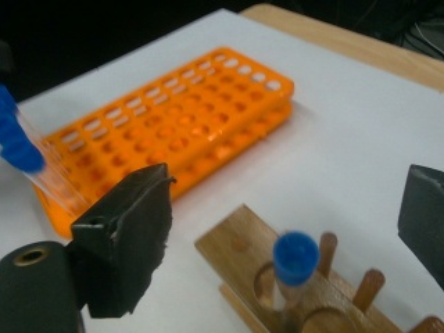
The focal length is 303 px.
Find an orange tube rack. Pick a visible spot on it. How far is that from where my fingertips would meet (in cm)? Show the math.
Where the fingertips would meet: pixel (278, 183), depth ≈ 11.2 cm
Orange tube rack: pixel (170, 130), depth ≈ 27.9 cm
Forward = object depth − fingertip depth = 27.9 − 11.2 = 16.7 cm
Right of the fingertips ≈ -8.7 cm
Down from the fingertips ≈ -3.9 cm
Straight-line distance = √(forward² + right² + down²) = √(16.7² + (-8.7)² + (-3.9)²) = 19.2 cm
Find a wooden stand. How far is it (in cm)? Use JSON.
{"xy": [239, 250], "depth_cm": 15.1}
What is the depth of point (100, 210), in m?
0.067
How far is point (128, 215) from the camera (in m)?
0.067
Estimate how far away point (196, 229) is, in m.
0.259
